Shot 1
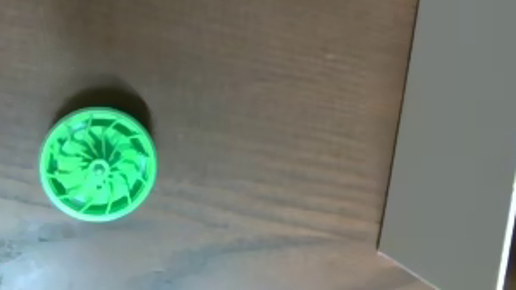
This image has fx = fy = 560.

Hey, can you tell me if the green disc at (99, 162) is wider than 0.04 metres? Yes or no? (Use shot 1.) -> Yes.
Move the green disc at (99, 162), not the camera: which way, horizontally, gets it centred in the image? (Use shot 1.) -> Right.
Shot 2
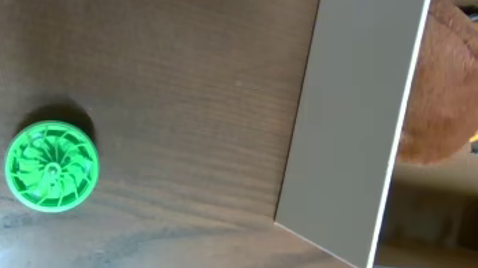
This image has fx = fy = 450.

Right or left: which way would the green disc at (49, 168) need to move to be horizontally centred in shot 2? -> Right.
